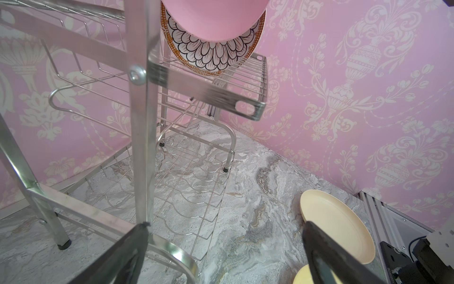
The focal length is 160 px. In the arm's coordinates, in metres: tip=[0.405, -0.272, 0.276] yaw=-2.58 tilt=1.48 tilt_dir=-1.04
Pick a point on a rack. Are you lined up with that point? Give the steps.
Rack: at (164, 196)
Where the gripper would land if lowered vertically: below the image
Error right in the image ≈ -0.082 m
Error up in the image ≈ 0.213 m
Image right, in the arm's axes = (cos(yaw), sin(yaw)) = (cos(-2.58), sin(-2.58)) = (-0.846, -0.533)
Image up, in the arm's axes = (-sin(yaw), cos(yaw)) = (0.533, -0.846)
Move = error right · image right + error up · image up = -0.082 · (-0.846, -0.533) + 0.213 · (0.533, -0.846) = (0.183, -0.136) m
Target = tip + move = (0.405, -0.272) + (0.183, -0.136) = (0.588, -0.408) m
Distance to move = √(0.183² + (-0.136)²) = 0.228 m
Lined up (within 0.02 m)? 0.228 ≥ 0.02, so no
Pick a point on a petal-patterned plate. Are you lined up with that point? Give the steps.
Petal-patterned plate: at (208, 57)
Where the gripper would land if lowered vertically: below the image
Error right in the image ≈ -0.039 m
Error up in the image ≈ 0.274 m
Image right, in the arm's axes = (cos(yaw), sin(yaw)) = (cos(-2.58), sin(-2.58)) = (-0.846, -0.533)
Image up, in the arm's axes = (-sin(yaw), cos(yaw)) = (0.533, -0.846)
Move = error right · image right + error up · image up = -0.039 · (-0.846, -0.533) + 0.274 · (0.533, -0.846) = (0.179, -0.211) m
Target = tip + move = (0.405, -0.272) + (0.179, -0.211) = (0.584, -0.483) m
Distance to move = √(0.179² + (-0.211)²) = 0.277 m
Lined up (within 0.02 m)? 0.277 ≥ 0.02, so no
